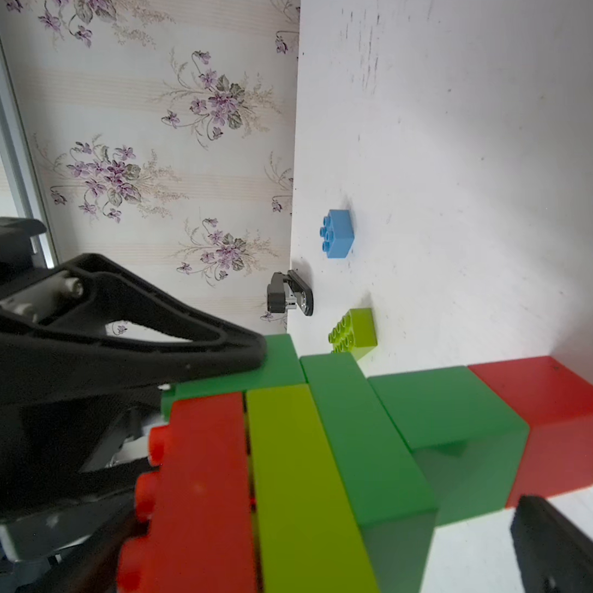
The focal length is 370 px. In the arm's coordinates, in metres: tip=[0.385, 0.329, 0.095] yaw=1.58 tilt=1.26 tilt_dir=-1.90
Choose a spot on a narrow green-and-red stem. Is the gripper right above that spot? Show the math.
Narrow green-and-red stem: pixel (543, 425)
Spot straight below the gripper: (471, 485)
Offset right in the picture ≈ 0.007 m
Offset up in the picture ≈ 0.018 m
Picture right, in the arm's axes = (cos(yaw), sin(yaw)) = (cos(1.58), sin(1.58)) = (-0.009, 1.000)
Picture up, in the arm's axes = (-sin(yaw), cos(yaw)) = (-1.000, -0.009)
Move = offset right * picture right + offset up * picture up = 0.007 * (-0.009, 1.000) + 0.018 * (-1.000, -0.009) = (-0.018, 0.007) m
Goal = tip + move = (0.385, 0.329) + (-0.018, 0.007) = (0.367, 0.336) m
Distance to move = sqrt((-0.018)^2 + 0.007^2) = 0.019 m
Lined up (within 0.02 m)? 0.019 < 0.02, so yes
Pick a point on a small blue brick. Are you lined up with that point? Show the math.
Small blue brick: pixel (338, 233)
Spot straight below the gripper: (471, 485)
Offset right in the picture ≈ -0.234 m
Offset up in the picture ≈ 0.079 m
Picture right, in the arm's axes = (cos(yaw), sin(yaw)) = (cos(1.58), sin(1.58)) = (-0.009, 1.000)
Picture up, in the arm's axes = (-sin(yaw), cos(yaw)) = (-1.000, -0.009)
Move = offset right * picture right + offset up * picture up = -0.234 * (-0.009, 1.000) + 0.079 * (-1.000, -0.009) = (-0.077, -0.235) m
Goal = tip + move = (0.385, 0.329) + (-0.077, -0.235) = (0.308, 0.094) m
Distance to move = sqrt((-0.077)^2 + (-0.235)^2) = 0.247 m
Lined up (within 0.02 m)? 0.247 >= 0.02, so no
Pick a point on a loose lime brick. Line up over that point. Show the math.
Loose lime brick: pixel (353, 328)
Spot straight below the gripper: (471, 485)
Offset right in the picture ≈ -0.191 m
Offset up in the picture ≈ 0.006 m
Picture right, in the arm's axes = (cos(yaw), sin(yaw)) = (cos(1.58), sin(1.58)) = (-0.009, 1.000)
Picture up, in the arm's axes = (-sin(yaw), cos(yaw)) = (-1.000, -0.009)
Move = offset right * picture right + offset up * picture up = -0.191 * (-0.009, 1.000) + 0.006 * (-1.000, -0.009) = (-0.004, -0.191) m
Goal = tip + move = (0.385, 0.329) + (-0.004, -0.191) = (0.381, 0.138) m
Distance to move = sqrt((-0.004)^2 + (-0.191)^2) = 0.191 m
Lined up to begin with (within 0.02 m)? 0.191 >= 0.02, so no
